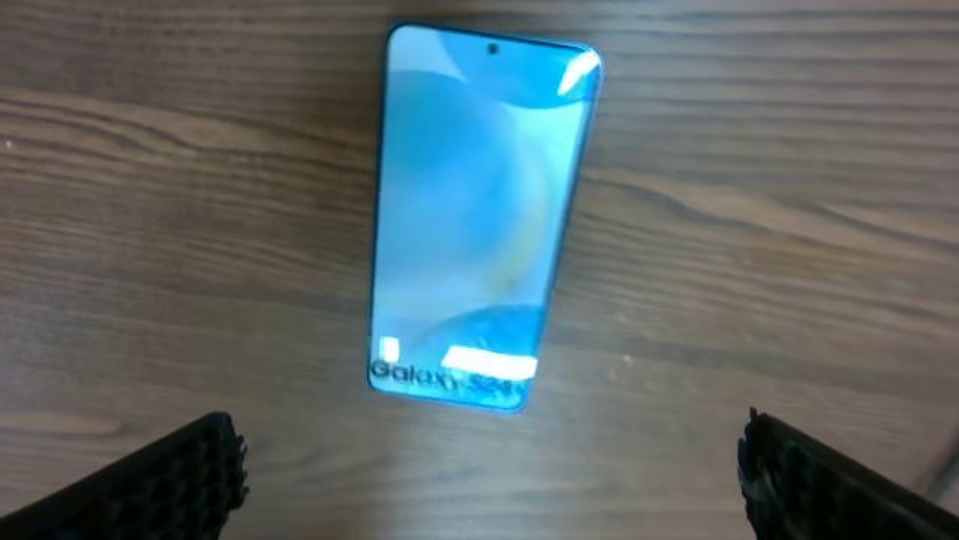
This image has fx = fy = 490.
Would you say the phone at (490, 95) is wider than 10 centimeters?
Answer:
no
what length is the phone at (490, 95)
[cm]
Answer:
~15.1 centimeters
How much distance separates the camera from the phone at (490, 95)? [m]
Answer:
~0.168 meters
